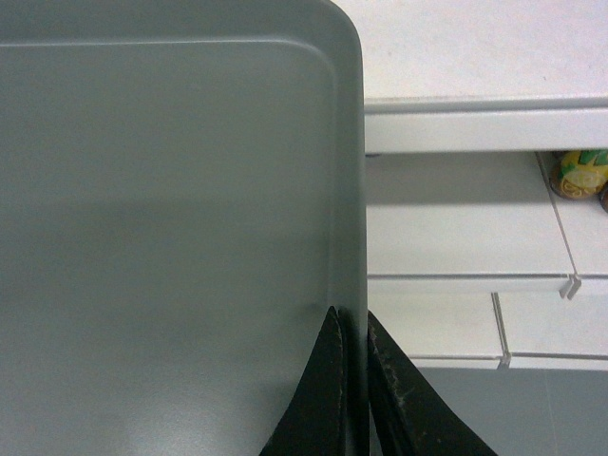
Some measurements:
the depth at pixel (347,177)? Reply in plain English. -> Roughly 116 millimeters.
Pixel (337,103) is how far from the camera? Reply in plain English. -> Roughly 138 millimeters from the viewpoint.
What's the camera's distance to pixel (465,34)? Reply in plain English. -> Estimated at 297 millimeters.
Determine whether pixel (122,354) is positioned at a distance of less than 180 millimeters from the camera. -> Yes.
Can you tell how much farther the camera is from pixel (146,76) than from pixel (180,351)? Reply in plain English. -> Something like 45 millimeters.
